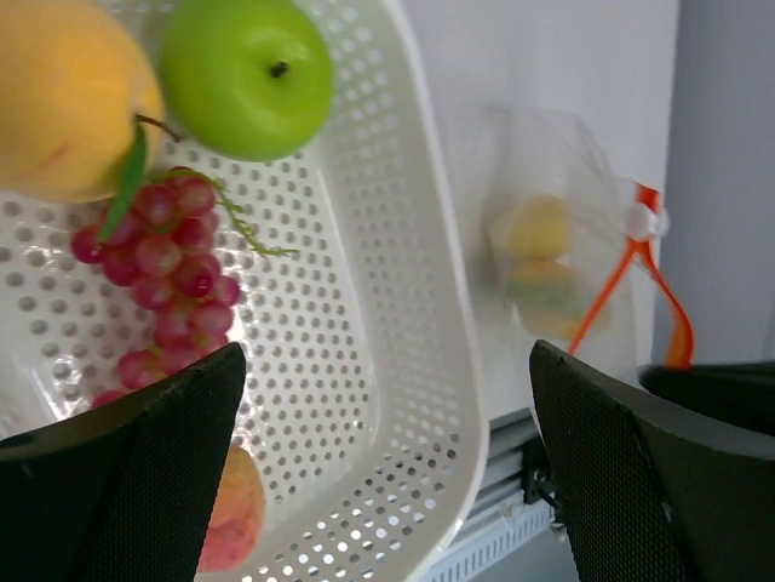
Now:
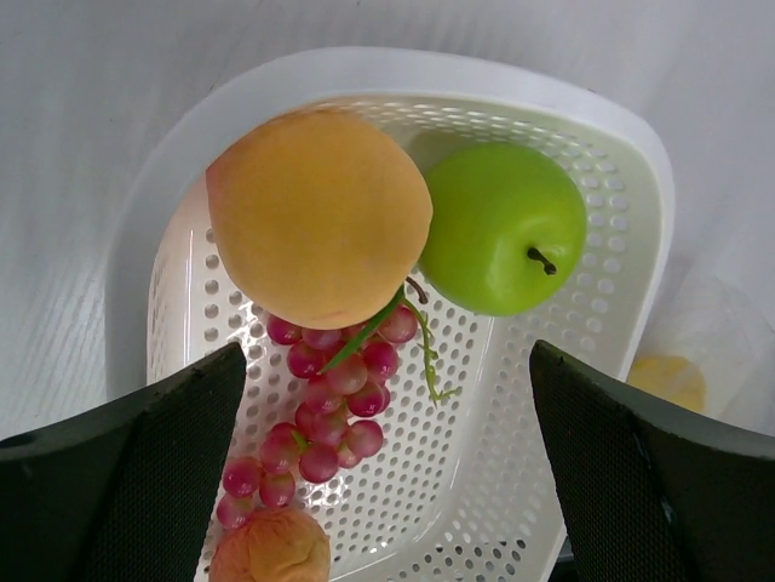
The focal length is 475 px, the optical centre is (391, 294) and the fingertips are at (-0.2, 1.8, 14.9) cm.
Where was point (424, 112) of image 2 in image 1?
out of view
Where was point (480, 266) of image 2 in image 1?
[233, 102]
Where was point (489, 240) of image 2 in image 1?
[225, 70]
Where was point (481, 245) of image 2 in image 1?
[221, 79]
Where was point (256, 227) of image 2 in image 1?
out of view
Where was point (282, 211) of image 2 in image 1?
out of view
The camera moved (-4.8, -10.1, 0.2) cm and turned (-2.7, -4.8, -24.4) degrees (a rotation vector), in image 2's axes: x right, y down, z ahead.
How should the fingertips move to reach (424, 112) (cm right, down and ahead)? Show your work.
In image 1: out of view, so can't triangulate
Depth ≈ 16.7 cm
Right of the camera = (x - centre x) × depth / focal length = (424 - 391) × 16.7 / 475 = 1.2 cm
Down from the camera = (y - centre y) × depth / focal length = (112 - 294) × 16.7 / 475 = -6.4 cm
From the fingertips = (right, down, depth) - fingertips = (1.2, -6.4, 16.7) - (-0.2, 1.8, 14.9) = (1.4, -8.2, 1.8) cm
Would closing now pinch that exact spot? no
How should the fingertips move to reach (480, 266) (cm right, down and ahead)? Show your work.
In image 1: (233, 102)
Lens distortion: small
Without the rotation = (233, 102) rotated by (2.7, 4.8, 24.4) degrees = (370, 39)
Shift in y = 39 - 266 = -227 px
Pixels from centre = 39 - 294 = -255 px
Depth = (focal length × move down - pixels from centre × move ahead) / shift = (475 × (-10.1) - (-255) × 0.2) / (-227) = (-4797.5 - (-51)) / (-227) = -4746.5 / (-227) = 20.9 cm
Right of the camera = (x - centre x) × depth / focal length = (480 - 391) × 20.9 / 475 = 3.9 cm
Down from the camera = (y - centre y) × depth / focal length = (266 - 294) × 20.9 / 475 = -1.2 cm
From the fingertips = (right, down, depth) - fingertips = (3.9, -1.2, 20.9) - (-0.2, 1.8, 14.9) = (4.1, -3.0, 6.0) cm
Would closing now pinch that exact spot? no
